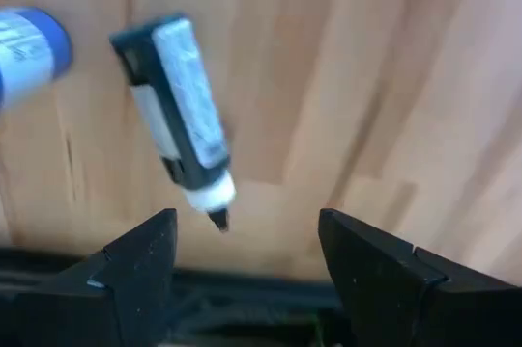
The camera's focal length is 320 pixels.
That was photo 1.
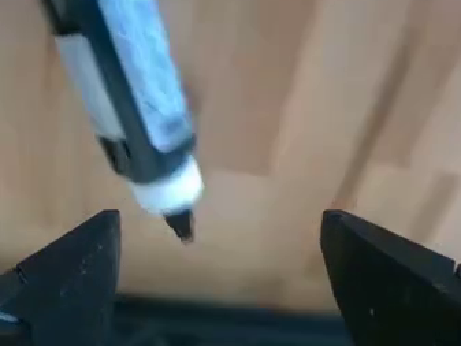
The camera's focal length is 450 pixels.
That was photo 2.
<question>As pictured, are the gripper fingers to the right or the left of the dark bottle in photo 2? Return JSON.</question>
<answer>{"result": "right"}</answer>
